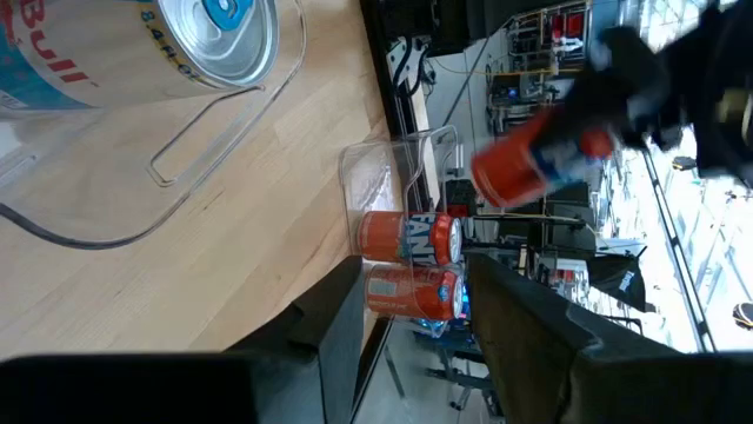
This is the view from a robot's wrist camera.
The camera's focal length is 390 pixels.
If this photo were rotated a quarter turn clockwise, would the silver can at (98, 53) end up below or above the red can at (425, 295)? above
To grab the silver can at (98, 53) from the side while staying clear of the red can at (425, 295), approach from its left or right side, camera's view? left
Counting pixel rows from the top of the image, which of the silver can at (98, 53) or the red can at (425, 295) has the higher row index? the red can
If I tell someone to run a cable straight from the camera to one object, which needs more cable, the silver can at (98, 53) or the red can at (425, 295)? the red can
